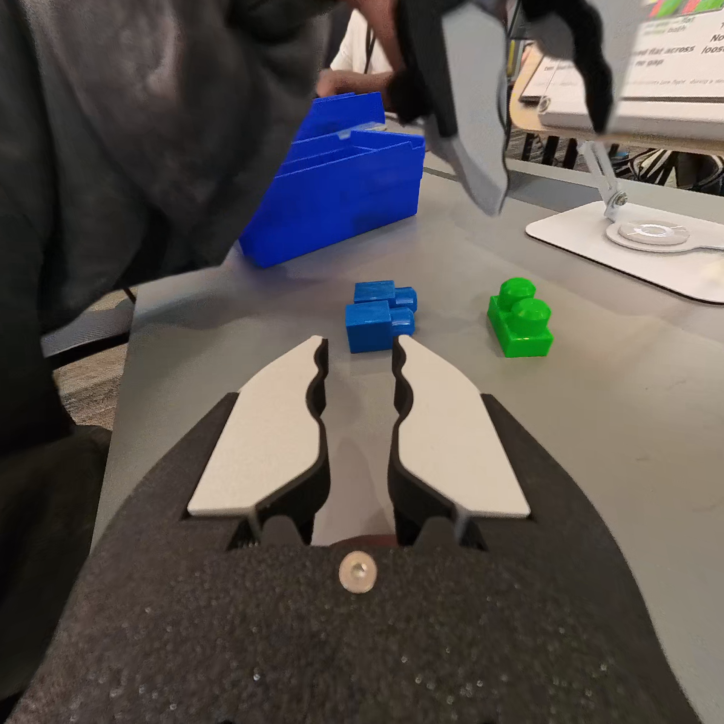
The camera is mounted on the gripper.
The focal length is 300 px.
From the camera's point of view, is the green block seen at [519, 323] or the table seen at [587, 431] farther away?
=> The green block is further.
How far into the scene is the spot at pixel [721, 344], counting from the camera? A rough figure will do.
=> Roughly 0.23 meters from the viewpoint.
how much farther is the blue bin seen at [344, 196] compared to the spot at pixel [332, 316]
A rough figure will do.
=> Around 0.09 meters deeper.
Estimate the real-world distance between the table seen at [587, 431] and the green block seen at [519, 323]. A rough figure will do.
=> It comes to 0.09 meters.
Tell which is farther away: the spot at pixel [305, 19] or the spot at pixel [464, 198].
=> The spot at pixel [464, 198] is deeper.
More than 0.2 meters between the camera and the spot at pixel [97, 333]?
=> Yes
